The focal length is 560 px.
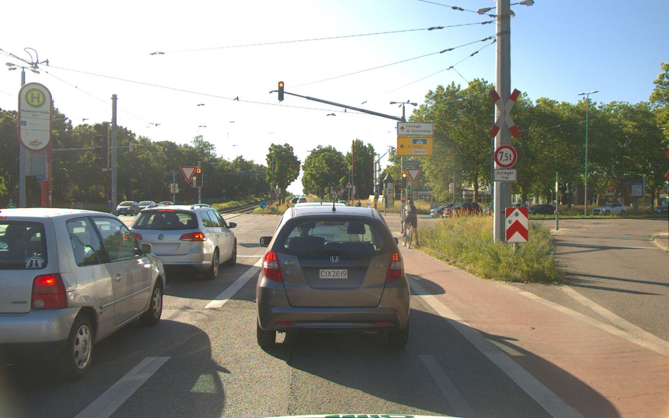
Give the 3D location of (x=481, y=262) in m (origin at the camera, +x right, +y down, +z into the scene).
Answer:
(3.34, 1.27, 13.25)

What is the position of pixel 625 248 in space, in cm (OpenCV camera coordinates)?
(1064, 154, 2094)

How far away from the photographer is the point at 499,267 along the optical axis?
12891 millimetres

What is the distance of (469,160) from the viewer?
244 ft

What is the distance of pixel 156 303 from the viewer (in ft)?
23.6

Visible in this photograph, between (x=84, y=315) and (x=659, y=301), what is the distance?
9.12 meters

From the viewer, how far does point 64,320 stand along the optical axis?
4718 mm

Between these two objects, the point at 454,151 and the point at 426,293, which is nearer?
the point at 426,293

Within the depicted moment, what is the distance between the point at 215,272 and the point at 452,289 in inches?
189

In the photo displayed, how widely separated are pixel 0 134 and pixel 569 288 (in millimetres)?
65918

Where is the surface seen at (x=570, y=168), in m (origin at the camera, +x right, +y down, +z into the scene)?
(31.93, -4.92, 77.80)

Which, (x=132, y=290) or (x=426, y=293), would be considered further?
(x=426, y=293)

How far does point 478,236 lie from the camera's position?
53.3 ft

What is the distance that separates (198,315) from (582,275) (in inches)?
366

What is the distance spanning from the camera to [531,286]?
36.7 feet

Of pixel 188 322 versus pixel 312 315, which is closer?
pixel 312 315

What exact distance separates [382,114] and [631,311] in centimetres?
2193

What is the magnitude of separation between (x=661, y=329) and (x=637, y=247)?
1611cm

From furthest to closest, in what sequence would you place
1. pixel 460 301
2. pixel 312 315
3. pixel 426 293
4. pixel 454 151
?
pixel 454 151, pixel 426 293, pixel 460 301, pixel 312 315

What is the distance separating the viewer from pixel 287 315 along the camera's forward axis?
18.9 ft

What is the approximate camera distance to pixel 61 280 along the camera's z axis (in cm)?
470

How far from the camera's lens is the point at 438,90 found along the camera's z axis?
79052 mm

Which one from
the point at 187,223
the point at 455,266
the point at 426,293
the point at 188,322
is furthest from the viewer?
the point at 455,266
